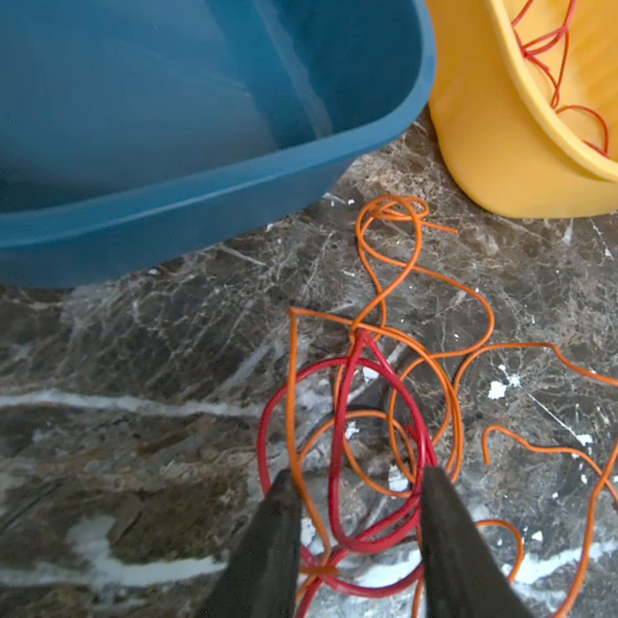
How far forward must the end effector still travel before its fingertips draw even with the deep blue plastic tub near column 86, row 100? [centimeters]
8.8
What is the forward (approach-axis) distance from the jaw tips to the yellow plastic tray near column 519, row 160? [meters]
0.103
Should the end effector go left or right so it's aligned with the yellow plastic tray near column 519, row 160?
right
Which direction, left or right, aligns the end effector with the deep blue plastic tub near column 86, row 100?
left
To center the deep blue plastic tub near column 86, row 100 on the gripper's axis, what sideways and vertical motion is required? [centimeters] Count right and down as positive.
-9.5, -7.8
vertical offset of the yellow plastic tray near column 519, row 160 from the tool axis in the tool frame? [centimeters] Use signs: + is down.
-5.4
